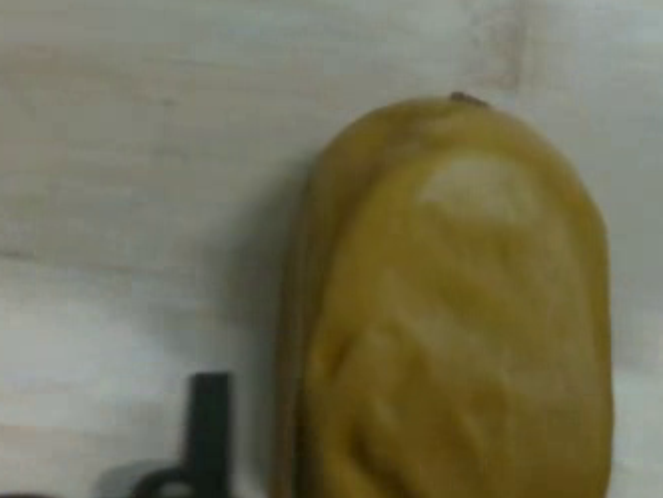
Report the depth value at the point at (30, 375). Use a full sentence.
The camera sees the point at (30, 375) at a depth of 9.0 inches.
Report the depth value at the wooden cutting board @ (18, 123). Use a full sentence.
The camera sees the wooden cutting board @ (18, 123) at a depth of 8.8 inches.
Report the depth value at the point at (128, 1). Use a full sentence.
The camera sees the point at (128, 1) at a depth of 8.8 inches.
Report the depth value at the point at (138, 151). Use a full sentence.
The camera sees the point at (138, 151) at a depth of 8.9 inches.
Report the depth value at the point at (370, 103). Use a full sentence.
The camera sees the point at (370, 103) at a depth of 8.9 inches.
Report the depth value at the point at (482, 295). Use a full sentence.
The camera sees the point at (482, 295) at a depth of 7.3 inches.
